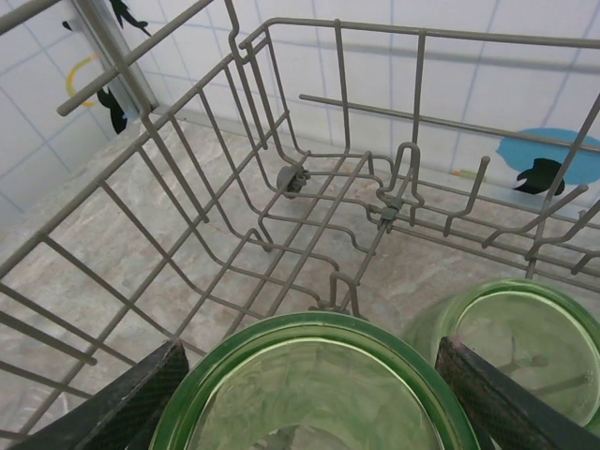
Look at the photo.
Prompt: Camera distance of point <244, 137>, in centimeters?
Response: 47.4 cm

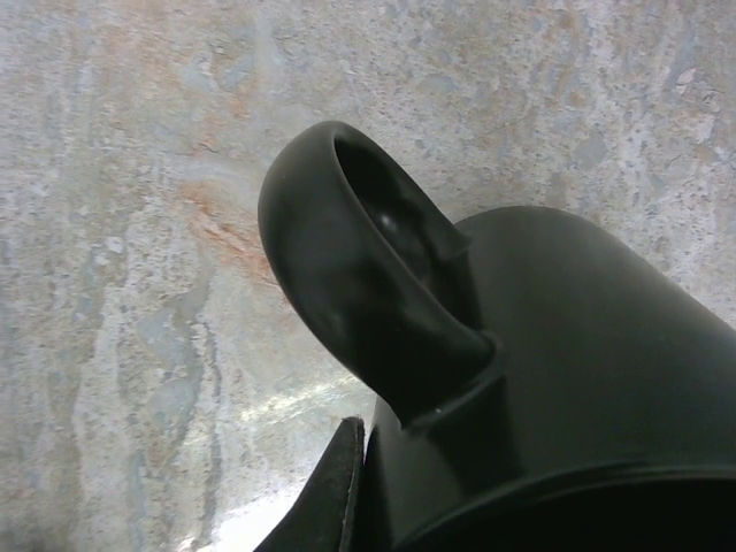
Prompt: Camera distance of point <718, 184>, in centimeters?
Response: 14.2 cm

